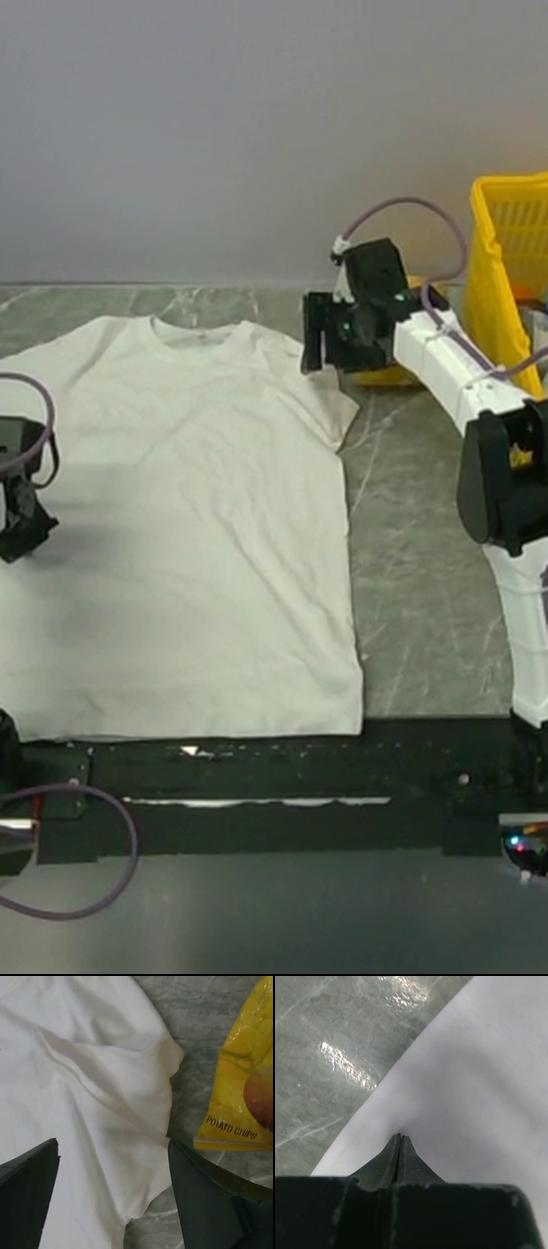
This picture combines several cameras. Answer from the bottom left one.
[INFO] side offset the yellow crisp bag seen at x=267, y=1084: right: 9.6 centimeters
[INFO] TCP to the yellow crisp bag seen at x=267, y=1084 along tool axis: 3.2 centimeters
